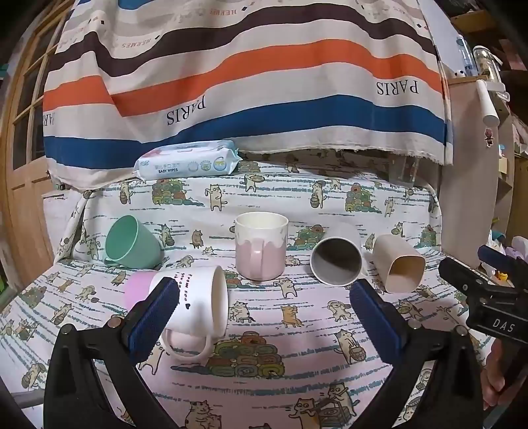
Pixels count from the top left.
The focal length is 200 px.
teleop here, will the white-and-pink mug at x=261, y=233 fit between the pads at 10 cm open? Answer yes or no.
Yes
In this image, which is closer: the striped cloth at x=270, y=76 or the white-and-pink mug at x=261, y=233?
The white-and-pink mug
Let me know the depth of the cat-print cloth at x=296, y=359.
Roughly 17.0 cm
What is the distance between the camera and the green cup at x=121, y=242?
Roughly 32.6 cm
